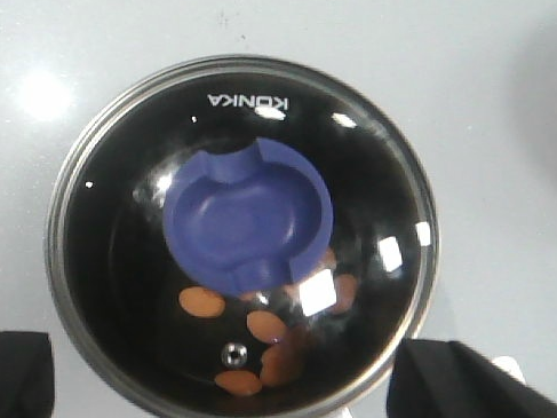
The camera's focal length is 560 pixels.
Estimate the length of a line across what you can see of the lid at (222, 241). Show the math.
Real size: about 17.0 cm
Opposite edges: (51, 207), (431, 283)
Size in the image = sqrt((431 - 51)^2 + (283 - 207)^2) = 388 px
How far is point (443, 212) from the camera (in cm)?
33.9
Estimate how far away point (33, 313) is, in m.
0.335
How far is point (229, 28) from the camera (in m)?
0.358
